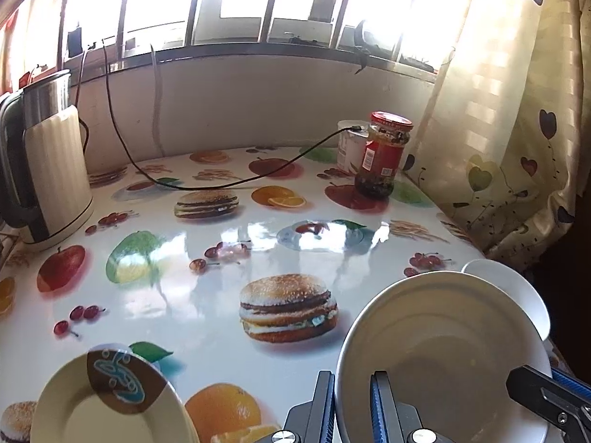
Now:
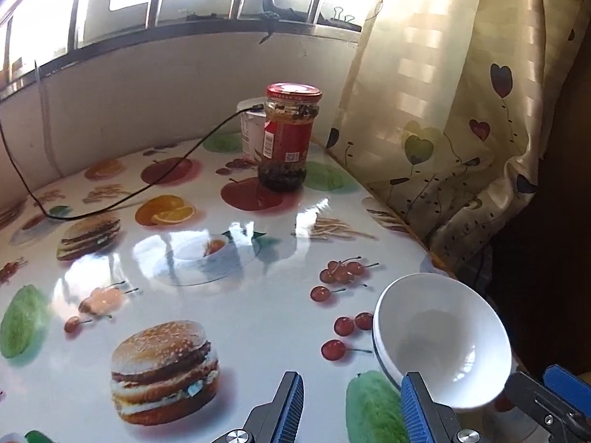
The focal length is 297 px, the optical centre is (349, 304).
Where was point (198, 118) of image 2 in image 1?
[296, 129]
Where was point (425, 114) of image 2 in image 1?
[486, 149]
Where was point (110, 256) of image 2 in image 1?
[233, 222]
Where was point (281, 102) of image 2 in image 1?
[383, 127]
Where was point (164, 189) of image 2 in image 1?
[274, 181]
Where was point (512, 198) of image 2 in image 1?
[553, 226]
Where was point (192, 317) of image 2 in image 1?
[313, 273]
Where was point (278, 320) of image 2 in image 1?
[381, 284]
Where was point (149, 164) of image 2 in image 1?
[254, 159]
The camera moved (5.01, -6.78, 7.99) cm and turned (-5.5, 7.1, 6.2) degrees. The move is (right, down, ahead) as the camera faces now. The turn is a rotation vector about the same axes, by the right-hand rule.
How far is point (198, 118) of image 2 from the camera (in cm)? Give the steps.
In image 1: (296, 129)
Lens distortion: too large to triangulate
Estimated depth ≈ 39.1 cm
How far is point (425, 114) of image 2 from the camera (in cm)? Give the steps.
In image 1: (486, 149)
Lens distortion: too large to triangulate
Estimated depth ≈ 38.6 cm
